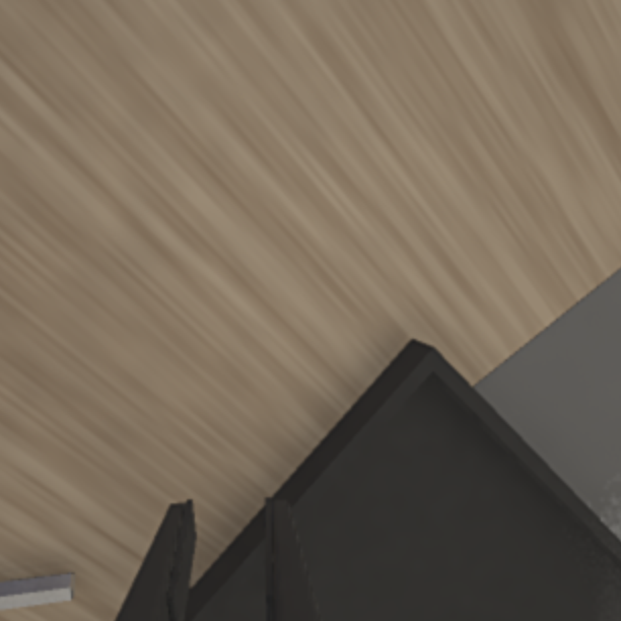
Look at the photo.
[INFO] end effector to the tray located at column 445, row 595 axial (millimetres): 18
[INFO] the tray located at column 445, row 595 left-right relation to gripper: right
